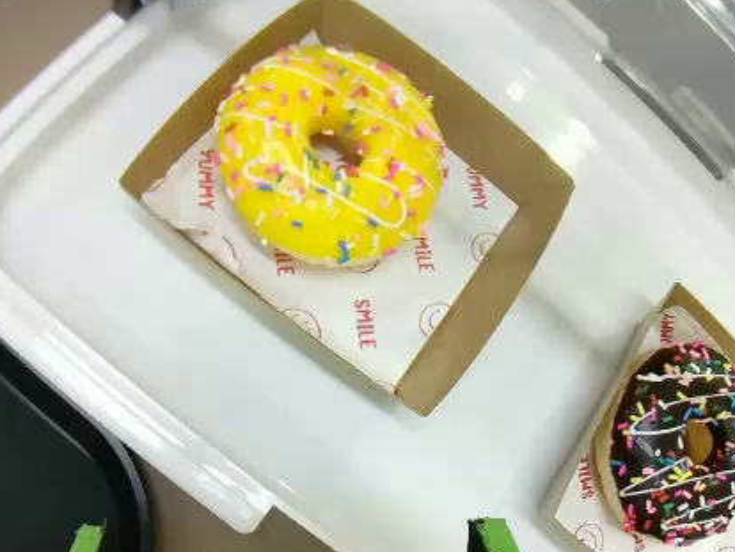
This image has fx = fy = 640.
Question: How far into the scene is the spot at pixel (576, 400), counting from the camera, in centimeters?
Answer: 27.6 centimeters

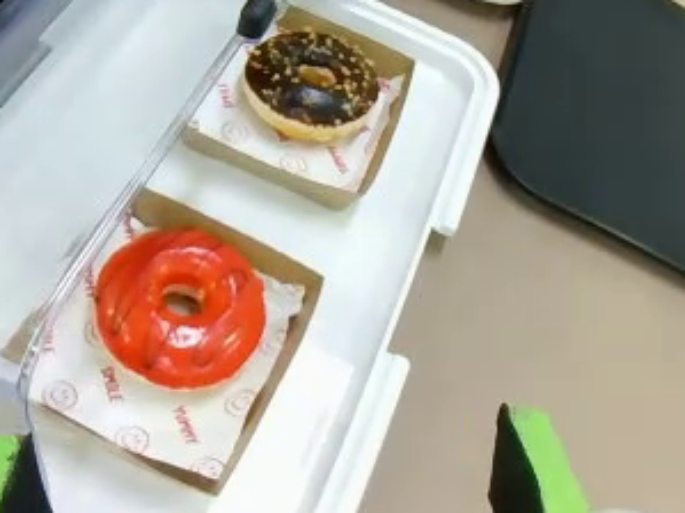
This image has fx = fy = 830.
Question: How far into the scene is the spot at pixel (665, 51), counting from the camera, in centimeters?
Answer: 75.1 centimeters

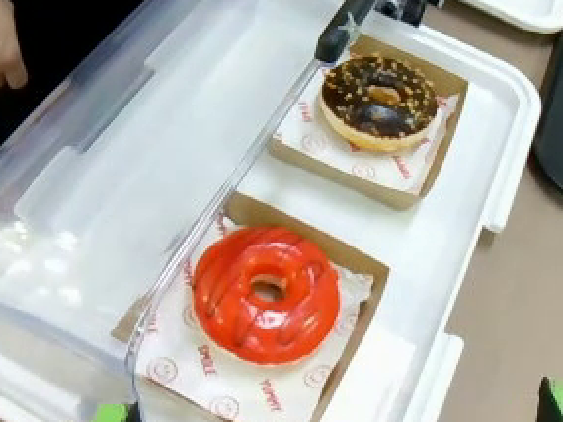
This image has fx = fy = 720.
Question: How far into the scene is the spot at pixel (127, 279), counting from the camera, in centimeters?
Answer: 46.3 centimeters

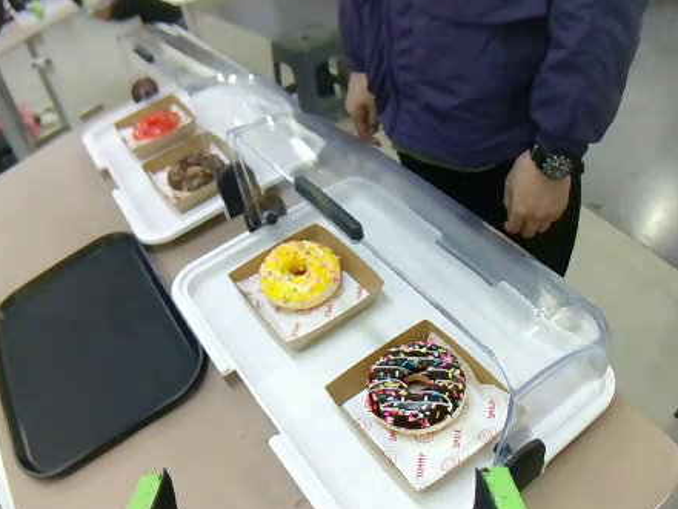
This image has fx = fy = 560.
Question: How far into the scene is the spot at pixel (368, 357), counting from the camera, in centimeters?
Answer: 53.5 centimeters

